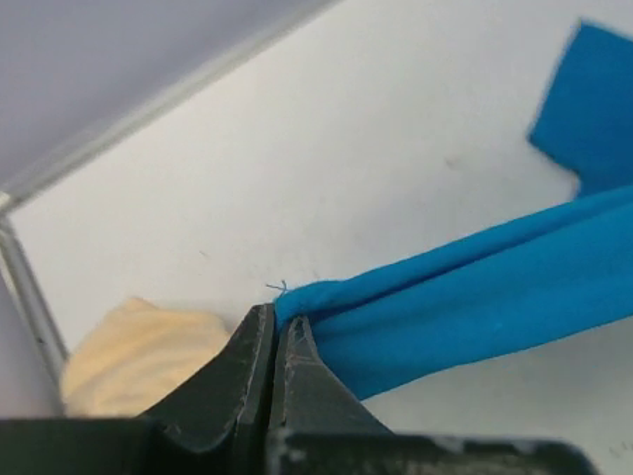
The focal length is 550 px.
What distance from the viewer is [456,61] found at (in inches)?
25.47

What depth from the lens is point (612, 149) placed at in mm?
573

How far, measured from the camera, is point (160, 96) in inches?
27.41

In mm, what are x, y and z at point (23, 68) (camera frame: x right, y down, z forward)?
(-307, -177, 569)

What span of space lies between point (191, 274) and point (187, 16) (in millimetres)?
294

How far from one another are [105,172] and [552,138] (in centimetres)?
51.9

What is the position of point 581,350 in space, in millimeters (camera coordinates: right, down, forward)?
(258, 110, 539)

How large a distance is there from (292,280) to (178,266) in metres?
0.135

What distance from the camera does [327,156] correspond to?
0.639 metres

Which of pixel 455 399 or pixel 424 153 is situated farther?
pixel 424 153

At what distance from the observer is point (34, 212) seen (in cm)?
67.8

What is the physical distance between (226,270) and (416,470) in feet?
1.957

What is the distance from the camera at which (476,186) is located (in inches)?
23.70

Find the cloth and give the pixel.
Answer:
(511, 288)

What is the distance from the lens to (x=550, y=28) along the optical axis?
0.640 metres

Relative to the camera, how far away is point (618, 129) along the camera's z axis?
22.74 inches

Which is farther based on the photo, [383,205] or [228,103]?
[228,103]

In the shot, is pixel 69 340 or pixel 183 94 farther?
pixel 183 94
